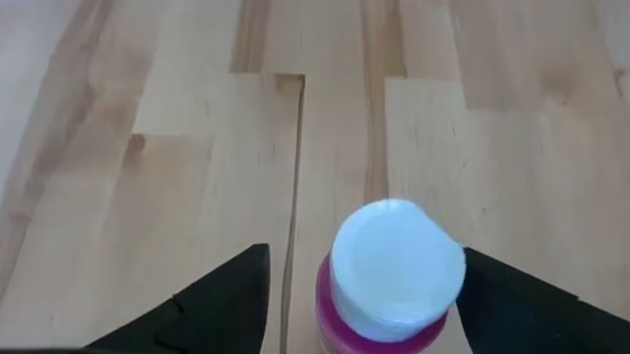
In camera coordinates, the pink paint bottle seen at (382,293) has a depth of 8.0 cm.
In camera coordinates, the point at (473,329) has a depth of 9.3 cm.
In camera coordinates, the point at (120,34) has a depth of 25.5 cm.
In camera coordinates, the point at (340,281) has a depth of 8.2 cm.
